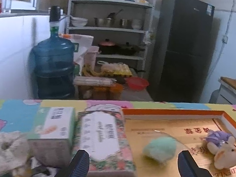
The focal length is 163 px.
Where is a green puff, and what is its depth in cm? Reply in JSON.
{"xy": [160, 149], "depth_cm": 25.5}
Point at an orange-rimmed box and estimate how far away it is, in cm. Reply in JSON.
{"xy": [197, 140], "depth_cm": 33.9}
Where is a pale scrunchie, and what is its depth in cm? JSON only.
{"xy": [3, 151], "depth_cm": 18.5}
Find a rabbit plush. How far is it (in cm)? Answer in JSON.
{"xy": [225, 152], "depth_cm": 26.4}
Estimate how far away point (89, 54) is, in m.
1.33
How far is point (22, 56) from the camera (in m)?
0.67
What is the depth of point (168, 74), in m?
1.98
